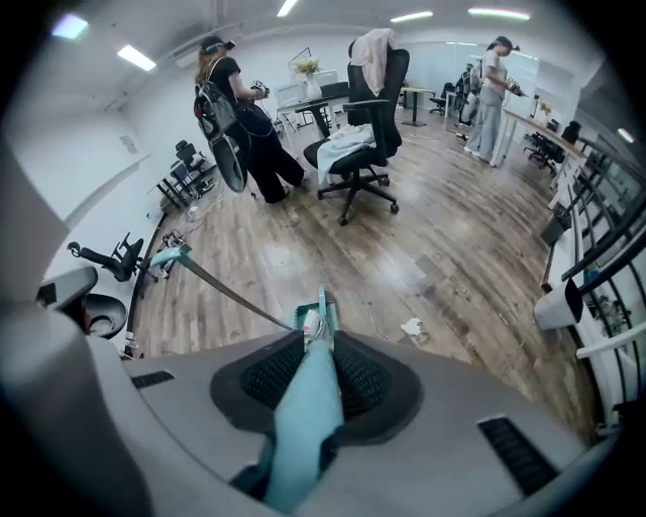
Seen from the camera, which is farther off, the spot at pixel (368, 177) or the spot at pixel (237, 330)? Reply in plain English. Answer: The spot at pixel (368, 177) is more distant.
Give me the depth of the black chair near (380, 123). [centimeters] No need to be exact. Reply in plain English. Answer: It's about 56 cm away.
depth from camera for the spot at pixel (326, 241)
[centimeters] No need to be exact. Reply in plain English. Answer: About 104 cm.
